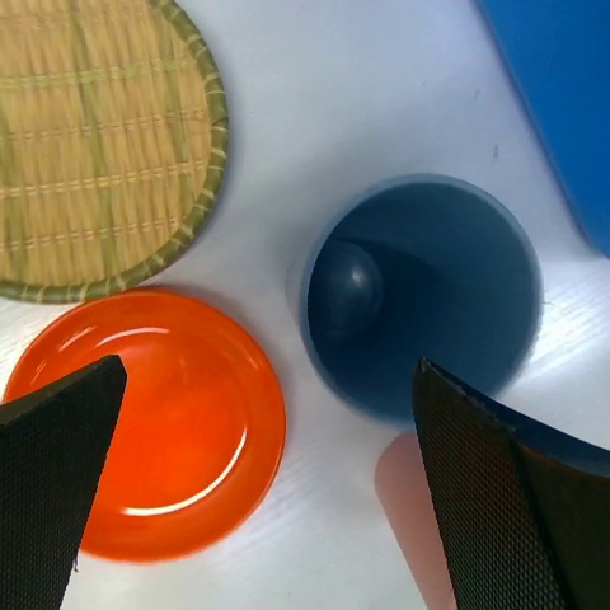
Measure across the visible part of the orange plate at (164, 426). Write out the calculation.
Actual size ≈ 14.8 cm
Edge pixels: (94, 302), (219, 539)
Apparent size = √((219 - 94)² + (539 - 302)²) = 268 px
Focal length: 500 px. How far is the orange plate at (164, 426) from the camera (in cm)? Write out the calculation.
Depth = focal length × actual size / apparent size = 500 × 14.8 / 268 = 27.6 cm
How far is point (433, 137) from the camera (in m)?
0.29
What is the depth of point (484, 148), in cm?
29.9
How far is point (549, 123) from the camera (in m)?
0.28
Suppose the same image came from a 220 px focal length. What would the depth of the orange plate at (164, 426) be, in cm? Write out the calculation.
Depth = focal length × actual size / apparent size = 220 × 14.8 / 268 = 12.1 cm
